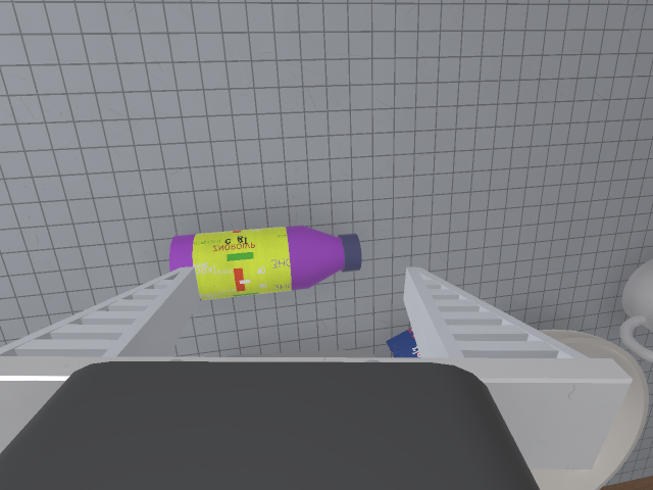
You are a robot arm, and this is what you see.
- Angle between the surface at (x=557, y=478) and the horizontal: 61°
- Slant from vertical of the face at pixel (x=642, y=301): 6°
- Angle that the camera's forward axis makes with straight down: 20°
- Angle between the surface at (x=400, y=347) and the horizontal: 90°
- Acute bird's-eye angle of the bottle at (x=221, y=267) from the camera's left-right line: 2°
